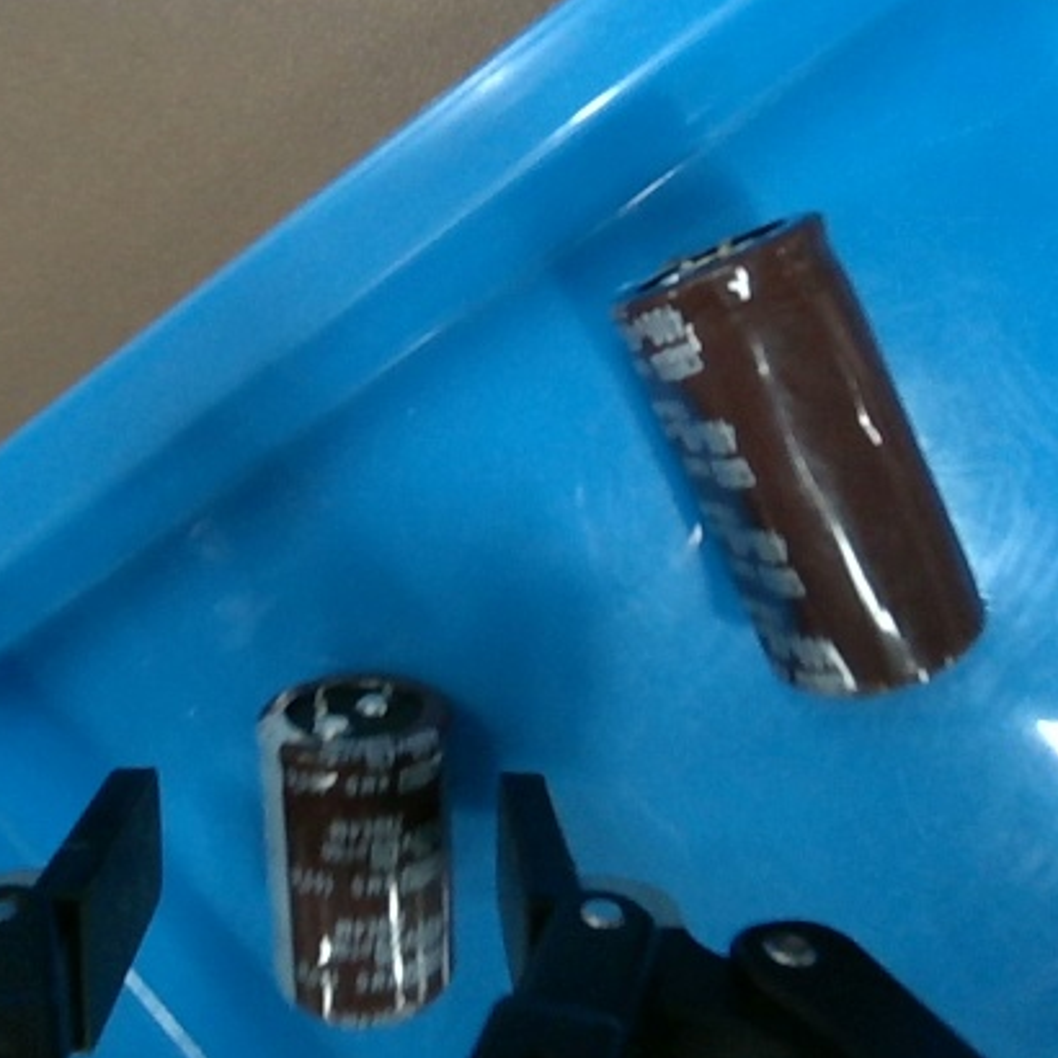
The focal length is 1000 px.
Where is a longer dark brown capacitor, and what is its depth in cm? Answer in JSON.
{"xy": [798, 455], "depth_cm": 12.8}
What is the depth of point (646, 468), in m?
0.16
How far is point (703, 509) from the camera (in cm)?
14.5
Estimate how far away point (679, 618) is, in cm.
16.1
